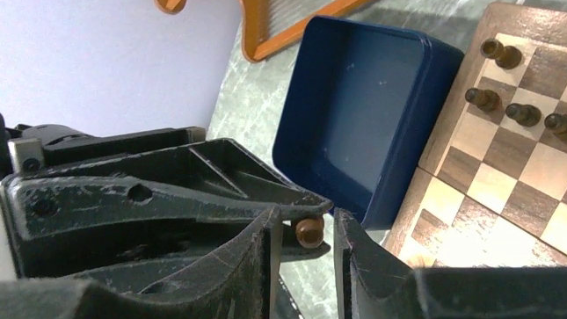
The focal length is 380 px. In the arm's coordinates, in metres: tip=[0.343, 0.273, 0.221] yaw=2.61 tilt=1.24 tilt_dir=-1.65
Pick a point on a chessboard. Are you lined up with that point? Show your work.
Chessboard: at (529, 197)
Going straight down, the gripper lands at: (525, 216)
Offset right in the image ≈ 0.004 m
Offset up in the image ≈ 0.014 m
Image right, in the arm's axes = (cos(yaw), sin(yaw)) = (cos(2.61), sin(2.61)) = (-0.862, 0.507)
Image up, in the arm's axes = (-sin(yaw), cos(yaw)) = (-0.507, -0.862)
Move = offset right × image right + offset up × image up = 0.004 × (-0.862, 0.507) + 0.014 × (-0.507, -0.862) = (-0.011, -0.010) m
New position = tip + move = (0.343, 0.273) + (-0.011, -0.010) = (0.332, 0.263) m
Length of the move = √((-0.011)² + (-0.010)²) = 0.015 m
Lined up (within 0.02 m)? 0.015 < 0.02, so yes
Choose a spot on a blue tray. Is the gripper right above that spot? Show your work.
Blue tray: at (374, 70)
Going straight down, the gripper lands at: (525, 216)
Offset right in the image ≈ -0.158 m
Offset up in the image ≈ 0.162 m
Image right, in the arm's axes = (cos(yaw), sin(yaw)) = (cos(2.61), sin(2.61)) = (-0.862, 0.507)
Image up, in the arm's axes = (-sin(yaw), cos(yaw)) = (-0.507, -0.862)
Move = offset right × image right + offset up × image up = -0.158 × (-0.862, 0.507) + 0.162 × (-0.507, -0.862) = (0.054, -0.220) m
New position = tip + move = (0.343, 0.273) + (0.054, -0.220) = (0.397, 0.053) m
Length of the move = √(0.054² + (-0.220)²) = 0.227 m
Lined up (within 0.02 m)? 0.227 ≥ 0.02, so no
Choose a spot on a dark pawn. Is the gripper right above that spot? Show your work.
Dark pawn: at (525, 113)
Going straight down, the gripper lands at: (525, 216)
Offset right in the image ≈ 0.013 m
Offset up in the image ≈ 0.068 m
Image right, in the arm's axes = (cos(yaw), sin(yaw)) = (cos(2.61), sin(2.61)) = (-0.862, 0.507)
Image up, in the arm's axes = (-sin(yaw), cos(yaw)) = (-0.507, -0.862)
Move = offset right × image right + offset up × image up = 0.013 × (-0.862, 0.507) + 0.068 × (-0.507, -0.862) = (-0.046, -0.052) m
New position = tip + move = (0.343, 0.273) + (-0.046, -0.052) = (0.297, 0.221) m
Length of the move = √((-0.046)² + (-0.052)²) = 0.069 m
Lined up (within 0.02 m)? 0.069 ≥ 0.02, so no
